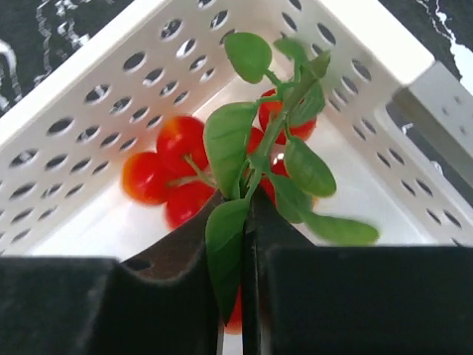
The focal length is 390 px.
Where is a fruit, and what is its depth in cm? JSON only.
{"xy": [147, 177], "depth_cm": 16.0}
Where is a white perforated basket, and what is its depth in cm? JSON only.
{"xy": [33, 188], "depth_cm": 13.7}
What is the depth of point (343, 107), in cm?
15.0
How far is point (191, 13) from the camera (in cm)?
11.8
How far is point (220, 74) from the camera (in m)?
0.170
